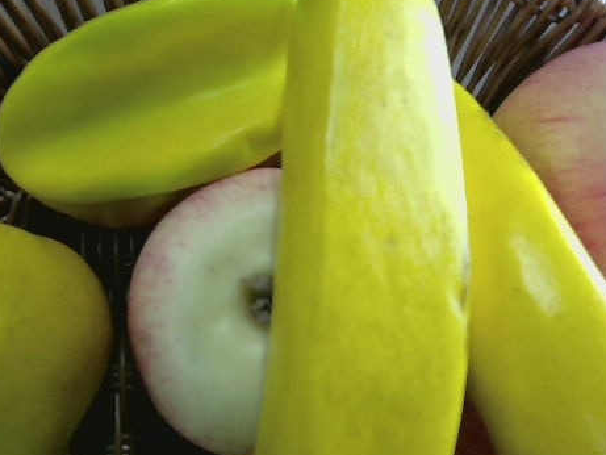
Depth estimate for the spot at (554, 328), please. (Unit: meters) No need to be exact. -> Looks like 0.13 m.
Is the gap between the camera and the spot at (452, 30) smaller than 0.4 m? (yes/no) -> yes
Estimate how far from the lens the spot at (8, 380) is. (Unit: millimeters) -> It's 128 mm away.
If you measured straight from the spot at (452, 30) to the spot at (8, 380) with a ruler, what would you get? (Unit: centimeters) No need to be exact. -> The distance is about 19 cm.
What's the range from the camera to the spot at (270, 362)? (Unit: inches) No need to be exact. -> Maybe 5 in.
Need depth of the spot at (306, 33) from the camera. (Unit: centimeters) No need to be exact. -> 13 cm.
